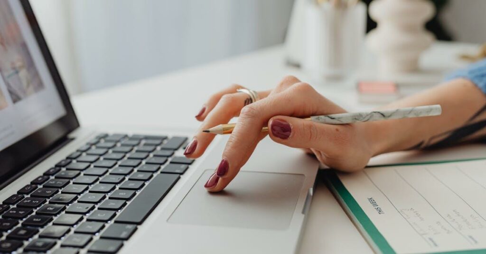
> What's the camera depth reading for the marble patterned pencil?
around 53.6 cm
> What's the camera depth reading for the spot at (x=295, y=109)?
around 53.9 cm
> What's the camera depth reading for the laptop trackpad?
around 50.9 cm
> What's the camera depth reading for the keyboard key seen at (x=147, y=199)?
around 51.7 cm
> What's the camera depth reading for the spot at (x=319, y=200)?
around 54.2 cm
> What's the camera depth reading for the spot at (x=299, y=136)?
around 52.5 cm
